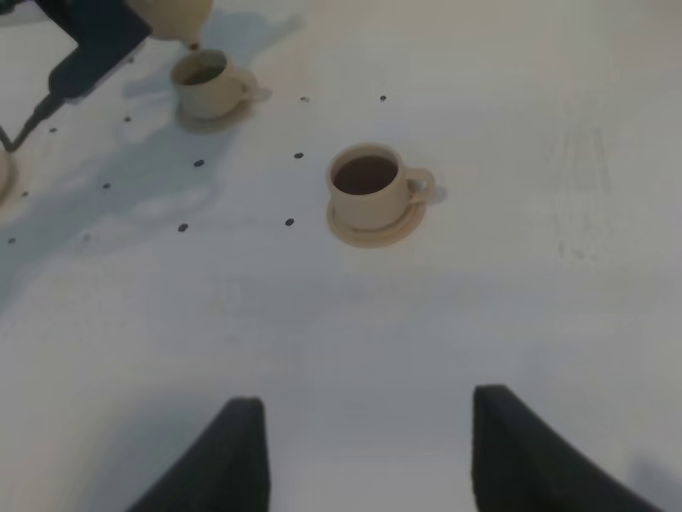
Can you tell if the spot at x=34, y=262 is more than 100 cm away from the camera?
no
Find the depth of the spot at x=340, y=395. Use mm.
The camera is 398 mm from the spot at x=340, y=395.
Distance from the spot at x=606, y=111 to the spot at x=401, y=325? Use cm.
It's about 24.5 cm.
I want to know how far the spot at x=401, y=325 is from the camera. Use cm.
Its depth is about 42.1 cm.
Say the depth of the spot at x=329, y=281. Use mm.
460 mm, roughly.
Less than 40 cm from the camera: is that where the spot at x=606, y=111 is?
no
